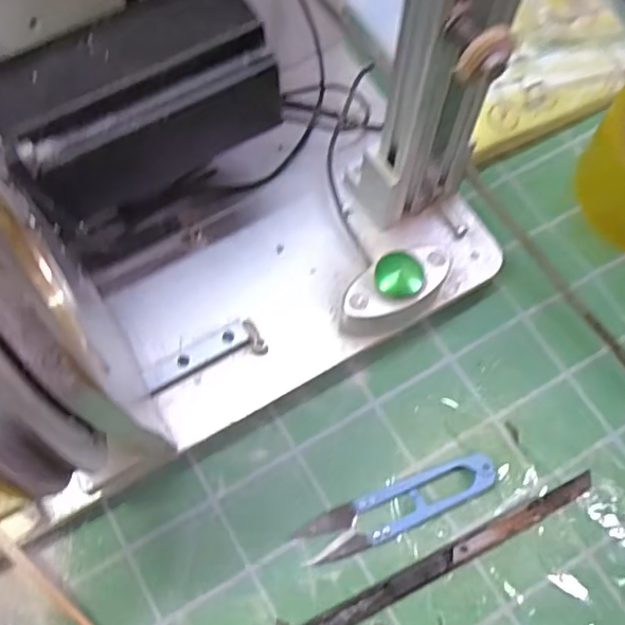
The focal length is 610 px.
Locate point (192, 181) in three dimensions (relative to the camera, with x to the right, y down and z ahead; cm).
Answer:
(-6.7, -7.2, 34.8)

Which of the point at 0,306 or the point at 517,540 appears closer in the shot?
the point at 0,306

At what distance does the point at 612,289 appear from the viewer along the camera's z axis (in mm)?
340

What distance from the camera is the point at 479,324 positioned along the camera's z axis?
334mm

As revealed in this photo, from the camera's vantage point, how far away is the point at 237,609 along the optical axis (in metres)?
0.275

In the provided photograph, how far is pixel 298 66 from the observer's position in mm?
357

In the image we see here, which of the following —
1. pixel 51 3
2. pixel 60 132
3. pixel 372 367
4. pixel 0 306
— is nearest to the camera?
pixel 0 306

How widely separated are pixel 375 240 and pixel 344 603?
18.3 centimetres

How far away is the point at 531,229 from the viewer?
0.355m

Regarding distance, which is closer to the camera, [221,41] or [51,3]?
[221,41]

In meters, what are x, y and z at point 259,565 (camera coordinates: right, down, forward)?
(-0.026, 0.122, 0.284)

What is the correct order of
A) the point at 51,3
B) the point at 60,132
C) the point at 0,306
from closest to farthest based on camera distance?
1. the point at 0,306
2. the point at 60,132
3. the point at 51,3

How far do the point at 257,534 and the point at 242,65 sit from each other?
212 millimetres

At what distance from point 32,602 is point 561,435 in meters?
0.271

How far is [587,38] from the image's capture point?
39.5 centimetres

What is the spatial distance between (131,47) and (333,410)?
18.8 centimetres

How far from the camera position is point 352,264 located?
0.324 metres

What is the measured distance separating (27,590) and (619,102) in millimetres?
386

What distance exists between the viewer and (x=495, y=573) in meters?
0.282

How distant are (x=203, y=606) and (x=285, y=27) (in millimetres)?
304

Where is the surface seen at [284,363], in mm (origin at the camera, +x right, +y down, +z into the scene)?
(-14, 26, 305)

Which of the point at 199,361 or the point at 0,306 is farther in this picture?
the point at 199,361

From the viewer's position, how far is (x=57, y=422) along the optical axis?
0.160 meters
